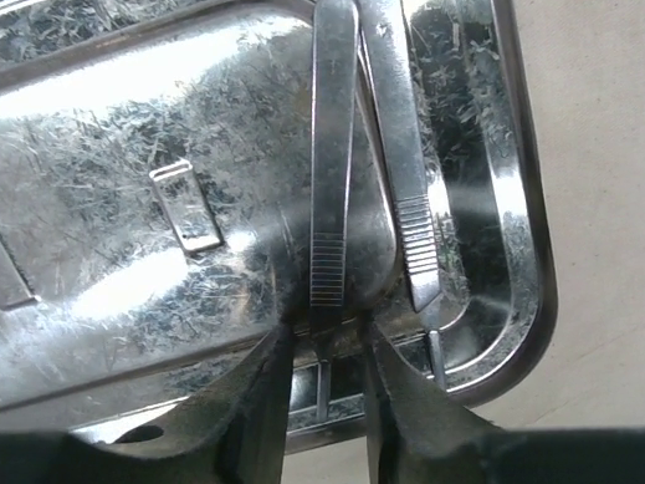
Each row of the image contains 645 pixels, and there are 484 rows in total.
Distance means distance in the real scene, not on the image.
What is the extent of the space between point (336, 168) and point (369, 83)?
24 millimetres

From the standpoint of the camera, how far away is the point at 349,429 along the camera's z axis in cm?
16.1

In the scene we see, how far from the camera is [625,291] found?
143 mm

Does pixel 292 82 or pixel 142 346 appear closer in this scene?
pixel 292 82

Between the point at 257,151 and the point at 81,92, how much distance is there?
4.7 cm

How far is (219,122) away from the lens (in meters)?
0.130

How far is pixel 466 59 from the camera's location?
0.122 m

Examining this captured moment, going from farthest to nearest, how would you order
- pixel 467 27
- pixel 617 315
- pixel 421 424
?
pixel 617 315
pixel 467 27
pixel 421 424

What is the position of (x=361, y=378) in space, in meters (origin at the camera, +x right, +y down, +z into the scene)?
(0.013, 0.044, 0.155)

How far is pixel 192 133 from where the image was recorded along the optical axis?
0.131 meters

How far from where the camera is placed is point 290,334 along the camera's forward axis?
139 mm

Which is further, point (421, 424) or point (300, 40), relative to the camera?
point (300, 40)

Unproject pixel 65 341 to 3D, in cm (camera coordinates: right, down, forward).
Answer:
(-8.0, 3.1, 15.5)

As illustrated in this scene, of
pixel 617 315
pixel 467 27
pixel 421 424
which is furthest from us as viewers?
pixel 617 315

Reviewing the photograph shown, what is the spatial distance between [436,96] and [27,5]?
10.3 centimetres

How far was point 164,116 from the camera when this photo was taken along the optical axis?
0.130 m

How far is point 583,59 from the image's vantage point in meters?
0.122

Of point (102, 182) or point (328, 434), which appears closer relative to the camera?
point (102, 182)

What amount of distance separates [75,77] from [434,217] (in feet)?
0.333

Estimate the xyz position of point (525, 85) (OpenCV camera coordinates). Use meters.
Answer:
(0.053, -0.041, 0.123)

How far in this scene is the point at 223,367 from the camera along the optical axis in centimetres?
15.6

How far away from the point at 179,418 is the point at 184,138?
0.255ft
